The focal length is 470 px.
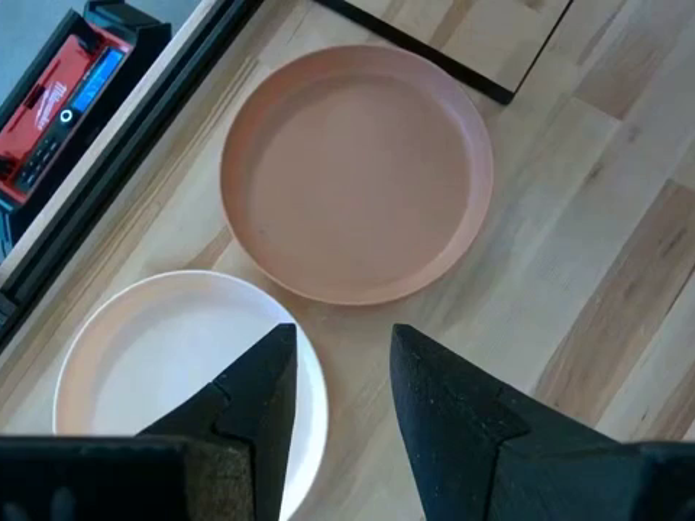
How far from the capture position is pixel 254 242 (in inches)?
12.97

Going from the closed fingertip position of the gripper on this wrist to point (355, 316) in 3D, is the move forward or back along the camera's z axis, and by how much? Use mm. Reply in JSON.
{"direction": "forward", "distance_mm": 215}

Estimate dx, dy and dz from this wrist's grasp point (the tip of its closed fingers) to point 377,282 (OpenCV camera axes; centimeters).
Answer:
(1.9, -0.4, 21.8)

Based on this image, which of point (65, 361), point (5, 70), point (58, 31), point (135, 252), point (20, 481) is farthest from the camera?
point (5, 70)

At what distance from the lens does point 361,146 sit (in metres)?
0.344

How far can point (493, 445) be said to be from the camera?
0.203 feet

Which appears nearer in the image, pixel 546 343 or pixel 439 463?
pixel 439 463

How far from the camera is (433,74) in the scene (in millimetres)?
338

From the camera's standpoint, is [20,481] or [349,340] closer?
[20,481]

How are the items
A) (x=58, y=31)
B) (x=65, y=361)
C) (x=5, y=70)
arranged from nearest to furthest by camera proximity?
(x=65, y=361)
(x=58, y=31)
(x=5, y=70)

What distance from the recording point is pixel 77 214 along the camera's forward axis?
0.331 m

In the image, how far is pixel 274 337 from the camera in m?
0.095

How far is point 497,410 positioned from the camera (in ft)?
0.222

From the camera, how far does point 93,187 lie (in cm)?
33.3

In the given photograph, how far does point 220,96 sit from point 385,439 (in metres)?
0.278

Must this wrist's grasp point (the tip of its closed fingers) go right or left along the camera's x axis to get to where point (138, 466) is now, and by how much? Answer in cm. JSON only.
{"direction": "left", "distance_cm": 1.6}

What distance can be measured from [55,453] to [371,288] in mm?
297

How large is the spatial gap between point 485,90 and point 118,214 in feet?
0.944

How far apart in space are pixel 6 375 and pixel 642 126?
490 millimetres

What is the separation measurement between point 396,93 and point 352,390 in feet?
0.706

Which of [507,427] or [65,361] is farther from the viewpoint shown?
[65,361]

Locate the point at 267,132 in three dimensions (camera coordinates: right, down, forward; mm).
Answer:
(-60, -95, 346)

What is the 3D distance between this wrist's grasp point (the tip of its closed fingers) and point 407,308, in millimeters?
219

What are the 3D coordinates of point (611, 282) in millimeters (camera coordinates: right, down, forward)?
(173, 15, 323)

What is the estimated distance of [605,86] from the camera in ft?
1.138

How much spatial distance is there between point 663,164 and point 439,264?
0.548 feet

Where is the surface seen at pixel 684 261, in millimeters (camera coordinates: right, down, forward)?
(219, 1, 324)
